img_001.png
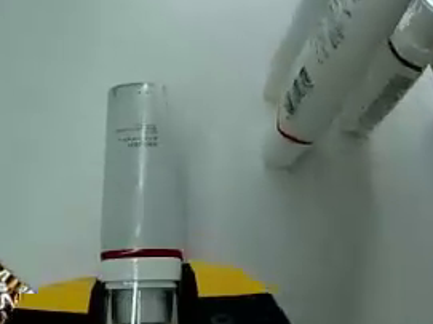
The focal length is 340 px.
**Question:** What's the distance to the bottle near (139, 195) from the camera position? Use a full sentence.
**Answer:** The range from the camera to the bottle near (139, 195) is 111 millimeters.

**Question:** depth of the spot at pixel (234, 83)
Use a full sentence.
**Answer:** The camera is separated from the spot at pixel (234, 83) by 250 millimeters.

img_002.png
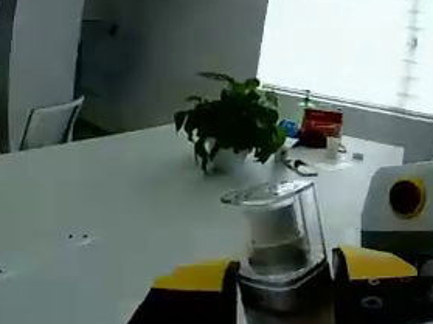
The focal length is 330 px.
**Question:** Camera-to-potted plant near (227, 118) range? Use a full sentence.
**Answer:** The camera is separated from the potted plant near (227, 118) by 1074 millimeters.

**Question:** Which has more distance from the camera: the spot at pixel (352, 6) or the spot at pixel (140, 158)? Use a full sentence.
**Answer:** As for the spot at pixel (140, 158) and the spot at pixel (352, 6), the farther away is the spot at pixel (352, 6).

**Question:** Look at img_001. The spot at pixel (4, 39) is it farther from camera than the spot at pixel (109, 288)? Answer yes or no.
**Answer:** yes

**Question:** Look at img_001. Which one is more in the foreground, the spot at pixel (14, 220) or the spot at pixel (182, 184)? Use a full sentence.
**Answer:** For the spot at pixel (14, 220) versus the spot at pixel (182, 184), closer to the camera is the spot at pixel (14, 220).

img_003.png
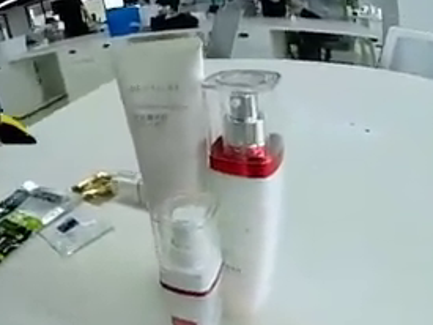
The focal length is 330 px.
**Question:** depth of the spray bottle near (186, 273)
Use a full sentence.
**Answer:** The spray bottle near (186, 273) lies at roughly 151 millimeters from the camera.

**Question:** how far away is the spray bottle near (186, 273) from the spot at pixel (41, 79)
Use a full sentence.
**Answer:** The spray bottle near (186, 273) lies at a distance from the spot at pixel (41, 79) of about 4051 millimeters.

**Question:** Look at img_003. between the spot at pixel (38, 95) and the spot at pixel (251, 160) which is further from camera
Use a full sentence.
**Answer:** Comparing how far the spot at pixel (38, 95) and the spot at pixel (251, 160) are from the camera, the farther is the spot at pixel (38, 95).

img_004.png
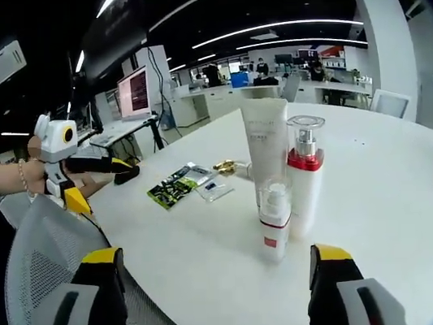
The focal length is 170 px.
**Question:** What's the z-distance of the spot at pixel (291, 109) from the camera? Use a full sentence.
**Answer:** The spot at pixel (291, 109) is at a depth of 867 millimeters.

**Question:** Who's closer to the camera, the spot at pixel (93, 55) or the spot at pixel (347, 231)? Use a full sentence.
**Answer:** Checking the spot at pixel (93, 55) against the spot at pixel (347, 231), the one with less depth is the spot at pixel (347, 231).

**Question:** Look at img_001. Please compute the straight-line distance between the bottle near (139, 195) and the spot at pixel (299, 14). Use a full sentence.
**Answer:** The segment joining the bottle near (139, 195) and the spot at pixel (299, 14) has a length of 155 millimeters.

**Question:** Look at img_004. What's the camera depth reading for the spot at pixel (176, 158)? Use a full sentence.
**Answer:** The camera is separated from the spot at pixel (176, 158) by 575 millimeters.

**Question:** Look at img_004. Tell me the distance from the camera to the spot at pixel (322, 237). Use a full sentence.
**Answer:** The distance between the lens and the spot at pixel (322, 237) is 201 millimeters.

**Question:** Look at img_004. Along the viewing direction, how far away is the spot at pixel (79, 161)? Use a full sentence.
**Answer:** By my estimate, the spot at pixel (79, 161) is 240 millimeters from the camera.

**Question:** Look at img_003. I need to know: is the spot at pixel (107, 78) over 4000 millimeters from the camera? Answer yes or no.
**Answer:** no

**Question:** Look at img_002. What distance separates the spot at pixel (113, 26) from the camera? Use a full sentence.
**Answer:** The spot at pixel (113, 26) lies at roughly 3339 millimeters from the camera.

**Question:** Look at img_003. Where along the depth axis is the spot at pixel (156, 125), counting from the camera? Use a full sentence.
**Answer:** The spot at pixel (156, 125) has a depth from the camera of 197 millimeters.

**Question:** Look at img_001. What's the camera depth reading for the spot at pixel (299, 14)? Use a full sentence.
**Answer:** The camera depth at the spot at pixel (299, 14) is 197 millimeters.

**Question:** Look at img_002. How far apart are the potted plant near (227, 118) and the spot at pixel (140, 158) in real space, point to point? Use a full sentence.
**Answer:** distance from the potted plant near (227, 118) to the spot at pixel (140, 158) is roughly 384 millimeters

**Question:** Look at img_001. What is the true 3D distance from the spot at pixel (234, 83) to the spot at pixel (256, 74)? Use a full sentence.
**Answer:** distance from the spot at pixel (234, 83) to the spot at pixel (256, 74) is roughly 24 millimeters

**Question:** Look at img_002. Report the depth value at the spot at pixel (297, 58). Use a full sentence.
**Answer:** Looking through the camera, the spot at pixel (297, 58) is about 2516 millimeters away.

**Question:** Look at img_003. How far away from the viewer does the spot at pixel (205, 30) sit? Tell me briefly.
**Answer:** The depth of the spot at pixel (205, 30) is 2479 millimeters.

